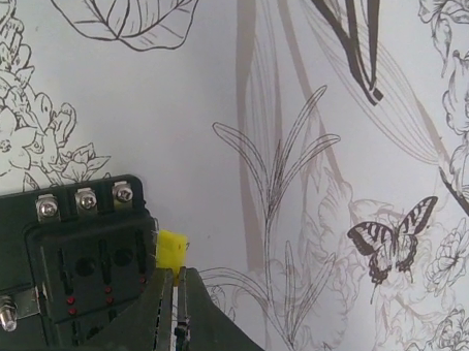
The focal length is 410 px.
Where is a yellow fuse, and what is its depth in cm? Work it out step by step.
Pixel: (172, 244)
Edges: (156, 255), (185, 259)
Apparent size = √((185 − 156)² + (259 − 255)²) = 29 px
Real size ≈ 1.1 cm
Depth = focal length × real size / apparent size = 410 × 1.1 / 29 = 15.6 cm
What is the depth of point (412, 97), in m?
0.250
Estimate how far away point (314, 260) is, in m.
0.244
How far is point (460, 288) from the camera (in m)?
0.342
